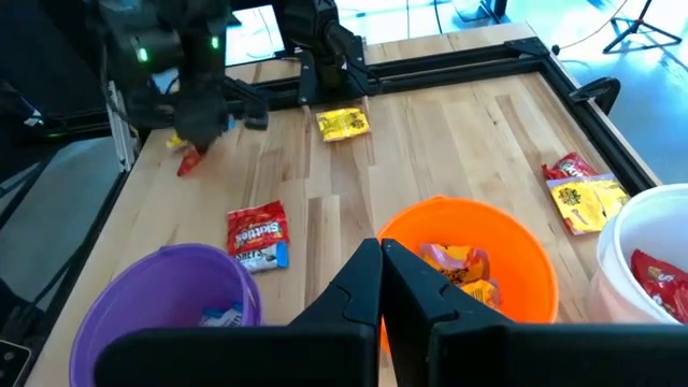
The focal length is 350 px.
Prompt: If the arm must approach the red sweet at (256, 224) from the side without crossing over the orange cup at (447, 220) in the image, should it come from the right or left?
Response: left

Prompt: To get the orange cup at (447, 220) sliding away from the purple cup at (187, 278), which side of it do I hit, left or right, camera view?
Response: left

